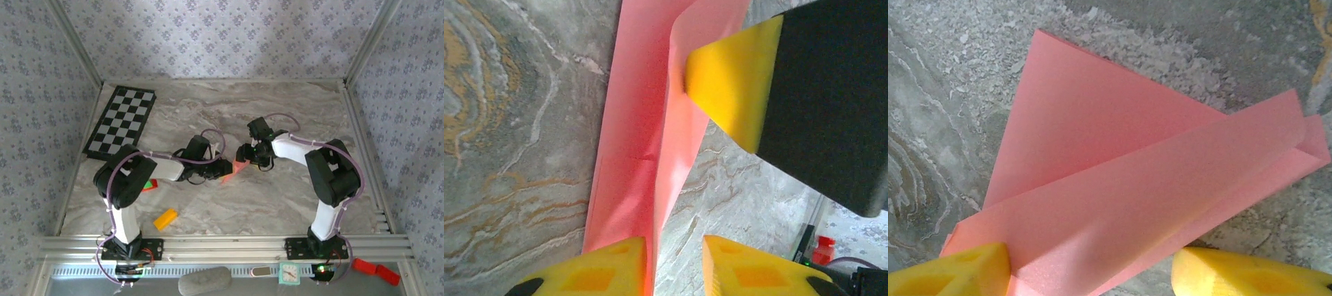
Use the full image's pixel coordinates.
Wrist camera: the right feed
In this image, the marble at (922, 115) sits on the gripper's left.
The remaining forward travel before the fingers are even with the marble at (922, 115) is 3.9 cm.
